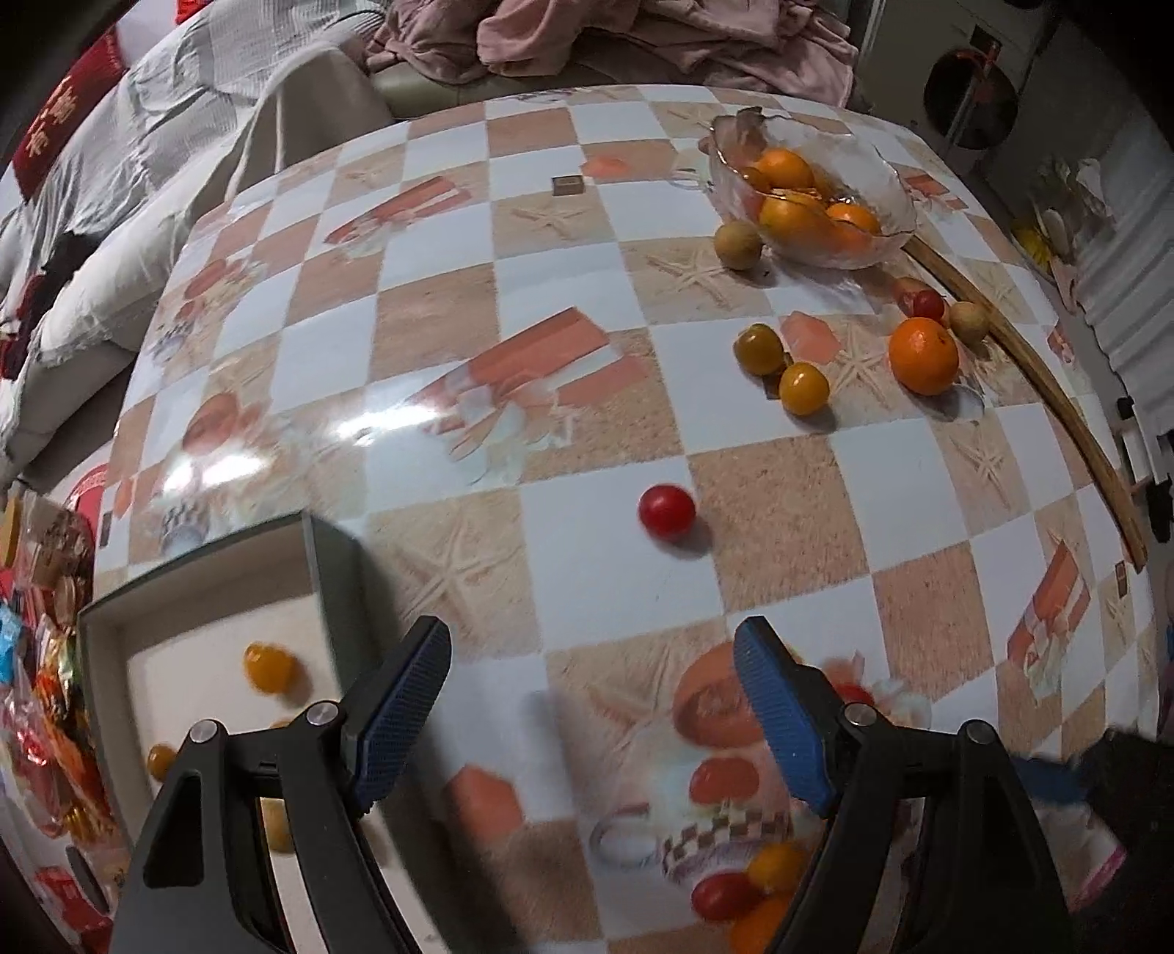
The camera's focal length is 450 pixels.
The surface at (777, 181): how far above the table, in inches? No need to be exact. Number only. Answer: 1
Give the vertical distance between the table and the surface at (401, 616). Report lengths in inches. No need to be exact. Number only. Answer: 0
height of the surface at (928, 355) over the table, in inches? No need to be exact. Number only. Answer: 1
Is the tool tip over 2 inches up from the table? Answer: no
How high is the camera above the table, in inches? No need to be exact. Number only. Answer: 6
